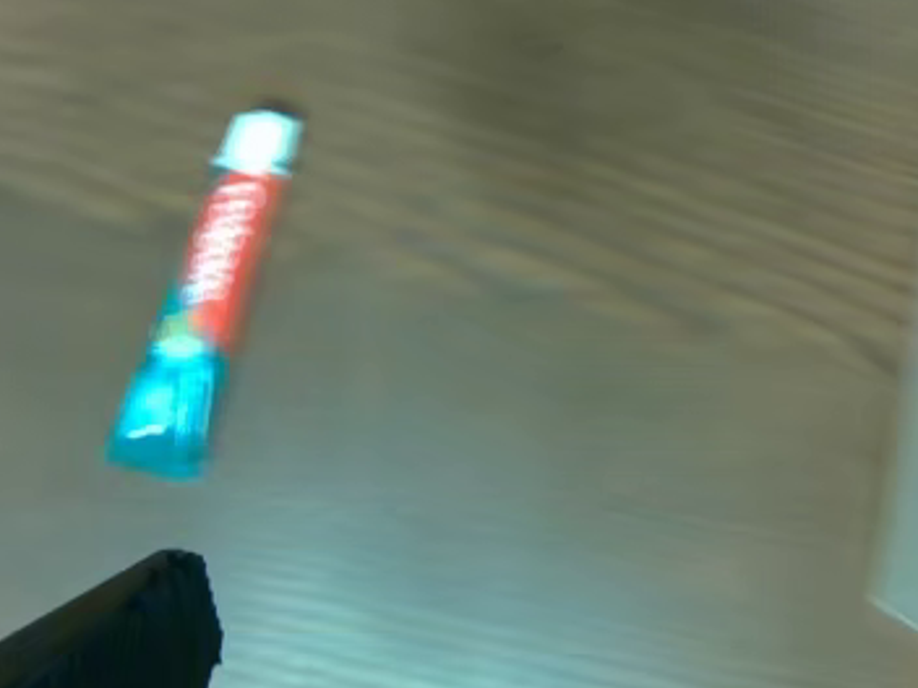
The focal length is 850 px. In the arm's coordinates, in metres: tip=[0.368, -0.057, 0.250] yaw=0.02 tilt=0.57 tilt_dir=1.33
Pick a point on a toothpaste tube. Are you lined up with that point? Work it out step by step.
Toothpaste tube: at (160, 441)
Going straight down, the gripper lands at: (465, 430)
Offset right in the picture ≈ -0.117 m
Offset up in the picture ≈ -0.004 m
Picture right, in the arm's axes = (cos(yaw), sin(yaw)) = (cos(0.02), sin(0.02)) = (1.000, 0.020)
Picture up, in the arm's axes = (-sin(yaw), cos(yaw)) = (-0.020, 1.000)
Move = offset right × picture right + offset up × picture up = -0.117 × (1.000, 0.020) + (-0.004) × (-0.020, 1.000) = (-0.117, -0.006) m
Goal = tip + move = (0.368, -0.057) + (-0.117, -0.006) = (0.251, -0.063) m
Distance to move = √((-0.117)² + (-0.006)²) = 0.117 m
Lined up (within 0.02 m)? 0.117 ≥ 0.02, so no
